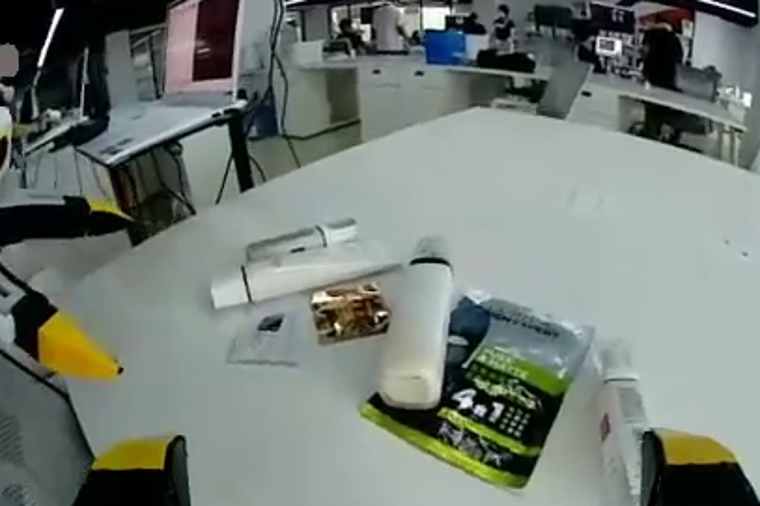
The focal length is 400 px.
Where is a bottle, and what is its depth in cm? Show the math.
Position in the image: (417, 333)
Edges: (393, 319), (447, 326)
Span in pixels = sqrt((447 - 393)^2 + (326 - 319)^2) = 54 px
Physical span: about 3.8 cm
Distance from the camera = focal length * physical span / span in pixels = 400 * 3.8 / 54 = 28.1 cm
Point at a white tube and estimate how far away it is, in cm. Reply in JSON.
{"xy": [264, 281], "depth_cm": 33.6}
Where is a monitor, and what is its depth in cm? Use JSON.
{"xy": [206, 19], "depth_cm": 55.7}
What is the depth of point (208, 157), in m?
1.821
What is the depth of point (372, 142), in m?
0.793
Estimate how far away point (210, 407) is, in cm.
24.3
